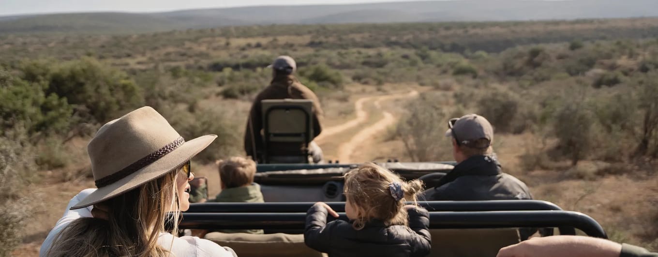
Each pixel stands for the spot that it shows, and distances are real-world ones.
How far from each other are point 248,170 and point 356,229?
1463 millimetres

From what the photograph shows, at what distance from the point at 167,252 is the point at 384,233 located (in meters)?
0.95

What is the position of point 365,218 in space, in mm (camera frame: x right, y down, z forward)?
(155, 384, 2178)

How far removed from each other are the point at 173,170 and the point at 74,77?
34.9 ft

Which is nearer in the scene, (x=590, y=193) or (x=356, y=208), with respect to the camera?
(x=356, y=208)

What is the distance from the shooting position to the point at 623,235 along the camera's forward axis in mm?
5359

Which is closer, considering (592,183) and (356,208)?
(356,208)

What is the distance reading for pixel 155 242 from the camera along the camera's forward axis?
1.48 m

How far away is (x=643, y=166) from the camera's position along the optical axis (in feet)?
28.0

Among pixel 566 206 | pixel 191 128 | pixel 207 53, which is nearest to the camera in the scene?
pixel 566 206

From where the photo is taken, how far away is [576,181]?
26.3 ft

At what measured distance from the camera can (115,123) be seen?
5.08 feet

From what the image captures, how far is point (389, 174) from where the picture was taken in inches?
86.9

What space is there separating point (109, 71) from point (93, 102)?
145 cm

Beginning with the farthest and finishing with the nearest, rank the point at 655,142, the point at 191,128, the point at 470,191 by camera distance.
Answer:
the point at 191,128 → the point at 655,142 → the point at 470,191

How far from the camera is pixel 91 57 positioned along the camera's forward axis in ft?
39.6

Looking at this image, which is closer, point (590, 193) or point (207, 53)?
point (590, 193)

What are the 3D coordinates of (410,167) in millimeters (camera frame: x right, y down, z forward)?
(625, 300, 3889)

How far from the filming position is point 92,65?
1148 cm

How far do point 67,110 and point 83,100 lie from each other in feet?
3.92

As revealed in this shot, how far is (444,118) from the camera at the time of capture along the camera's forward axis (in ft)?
42.7

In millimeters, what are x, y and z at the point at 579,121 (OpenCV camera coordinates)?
(4578, -133, 9273)

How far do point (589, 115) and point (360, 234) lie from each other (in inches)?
335
